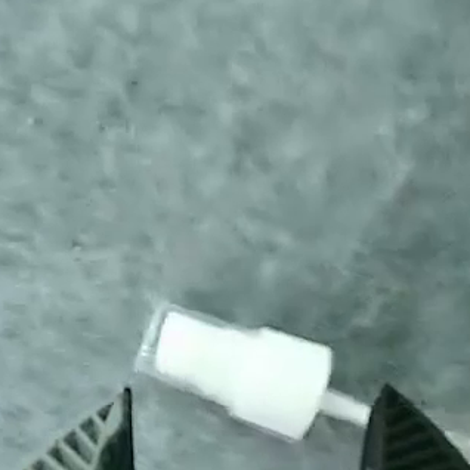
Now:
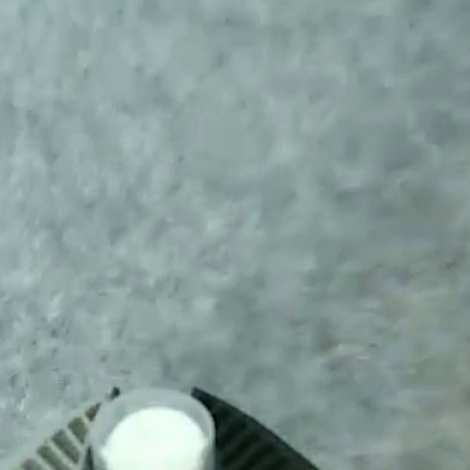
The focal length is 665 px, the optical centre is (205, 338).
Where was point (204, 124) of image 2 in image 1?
out of view
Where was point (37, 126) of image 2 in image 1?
out of view
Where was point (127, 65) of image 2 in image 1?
out of view
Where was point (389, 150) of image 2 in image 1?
out of view
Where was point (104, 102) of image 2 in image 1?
out of view
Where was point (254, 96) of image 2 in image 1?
out of view
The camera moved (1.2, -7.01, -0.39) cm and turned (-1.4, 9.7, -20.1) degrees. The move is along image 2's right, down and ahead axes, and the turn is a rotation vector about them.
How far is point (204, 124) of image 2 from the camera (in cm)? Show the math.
Same point in image 1: out of view, so can't triangulate
Estimated depth ≈ 13.3 cm
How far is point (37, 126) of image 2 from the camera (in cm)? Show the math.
Same point in image 1: out of view, so can't triangulate
Estimated depth ≈ 13.0 cm
